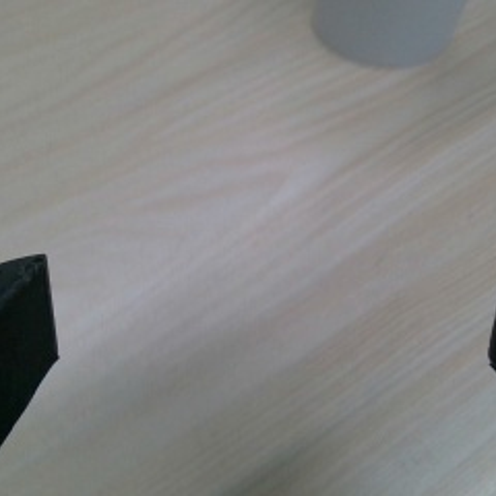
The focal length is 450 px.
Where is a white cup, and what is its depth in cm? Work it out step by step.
Location: (387, 34)
Edges: (317, 33), (453, 33)
Apparent span = 453 - 317 = 136 px
True span ≈ 7.4 cm
Depth = focal length · true span / apparent span = 450 · 7.4 / 136 = 24.5 cm
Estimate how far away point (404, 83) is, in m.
0.246
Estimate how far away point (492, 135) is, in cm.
22.6
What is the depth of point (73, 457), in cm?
15.0
